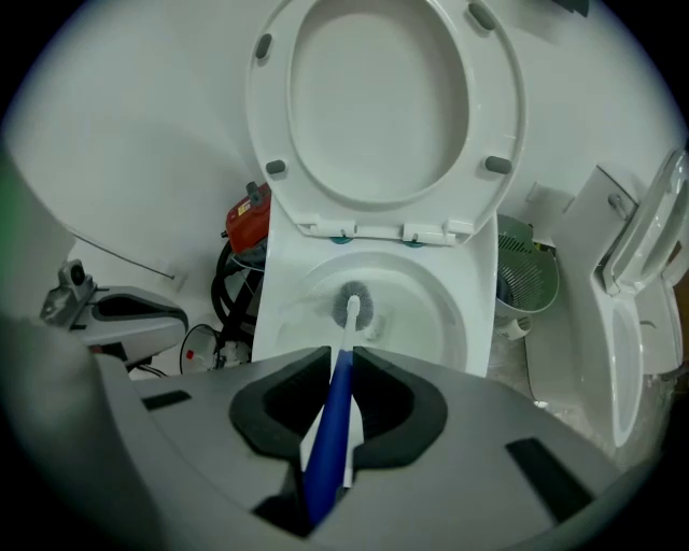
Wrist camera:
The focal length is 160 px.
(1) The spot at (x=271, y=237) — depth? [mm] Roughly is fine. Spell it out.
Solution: three hundred seven millimetres
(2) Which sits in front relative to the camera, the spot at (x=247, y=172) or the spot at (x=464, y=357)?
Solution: the spot at (x=464, y=357)
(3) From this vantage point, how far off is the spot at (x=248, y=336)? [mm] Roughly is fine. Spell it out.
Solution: six hundred nine millimetres
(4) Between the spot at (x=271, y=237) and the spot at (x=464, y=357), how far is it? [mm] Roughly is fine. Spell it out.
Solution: three hundred ninety-three millimetres
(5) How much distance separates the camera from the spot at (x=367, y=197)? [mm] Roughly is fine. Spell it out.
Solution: two hundred forty-two millimetres
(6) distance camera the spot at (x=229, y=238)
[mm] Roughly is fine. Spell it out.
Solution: four hundred fifty-eight millimetres
